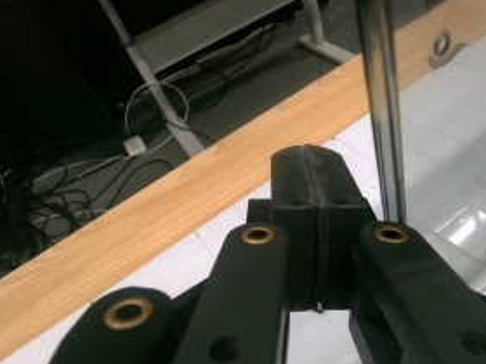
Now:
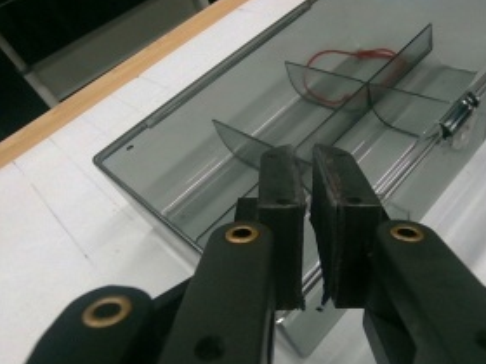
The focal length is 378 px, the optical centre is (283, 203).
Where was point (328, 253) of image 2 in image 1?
on the gripper
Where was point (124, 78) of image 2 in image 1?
[298, 123]
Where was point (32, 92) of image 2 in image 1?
[130, 64]
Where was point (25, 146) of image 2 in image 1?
[189, 194]
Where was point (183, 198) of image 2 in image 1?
out of view
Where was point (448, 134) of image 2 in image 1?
out of view
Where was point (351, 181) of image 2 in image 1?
on the gripper
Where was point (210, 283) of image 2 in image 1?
on the gripper
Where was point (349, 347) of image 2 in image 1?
out of view
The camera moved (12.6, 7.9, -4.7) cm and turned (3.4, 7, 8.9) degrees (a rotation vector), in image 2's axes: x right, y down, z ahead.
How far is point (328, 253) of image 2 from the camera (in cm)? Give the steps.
Same point in image 1: it moves with the camera, so can't triangulate
Depth ≈ 8.9 cm
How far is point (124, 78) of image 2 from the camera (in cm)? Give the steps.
Same point in image 1: (298, 123)
Lens distortion: small
Corrected for the turn = (298, 123) rotated by (-3.4, -7, -8.9) degrees = (241, 148)
Parallax in x = 241 - 124 = 117 px
Pixels from centre = 241 - 283 = -42 px
Depth = (focal length × move right - pixels from centre × move ahead) / parallax = (378 × 12.6 - (-42) × (-4.7)) / 117 = (4762.8 - 197.4) / 117 = 4565.4 / 117 = 39.0 cm
